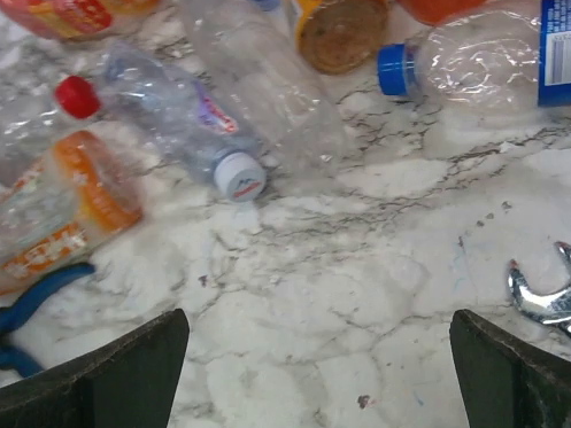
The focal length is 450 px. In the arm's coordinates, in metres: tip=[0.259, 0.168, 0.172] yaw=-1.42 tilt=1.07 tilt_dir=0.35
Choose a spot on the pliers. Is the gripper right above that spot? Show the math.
Pliers: at (10, 357)
Spot straight below the gripper: (412, 329)
Error right in the image ≈ -0.348 m
Error up in the image ≈ -0.017 m
Image right, in the arm's axes = (cos(yaw), sin(yaw)) = (cos(-1.42), sin(-1.42)) = (0.150, -0.989)
Image up, in the arm's axes = (-sin(yaw), cos(yaw)) = (0.989, 0.150)
Move = error right × image right + error up × image up = -0.348 × (0.150, -0.989) + (-0.017) × (0.989, 0.150) = (-0.069, 0.342) m
Target = tip + move = (0.259, 0.168) + (-0.069, 0.342) = (0.190, 0.510) m
Length of the move = √((-0.069)² + 0.342²) = 0.349 m
Lined up (within 0.02 m)? 0.349 ≥ 0.02, so no
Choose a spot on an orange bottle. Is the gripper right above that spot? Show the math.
Orange bottle: at (429, 2)
Spot straight below the gripper: (412, 329)
Error right in the image ≈ 0.028 m
Error up in the image ≈ 0.203 m
Image right, in the arm's axes = (cos(yaw), sin(yaw)) = (cos(-1.42), sin(-1.42)) = (0.150, -0.989)
Image up, in the arm's axes = (-sin(yaw), cos(yaw)) = (0.989, 0.150)
Move = error right × image right + error up × image up = 0.028 × (0.150, -0.989) + 0.203 × (0.989, 0.150) = (0.205, 0.003) m
Target = tip + move = (0.259, 0.168) + (0.205, 0.003) = (0.464, 0.171) m
Length of the move = √(0.205² + 0.003²) = 0.205 m
Lined up (within 0.02 m)? 0.205 ≥ 0.02, so no
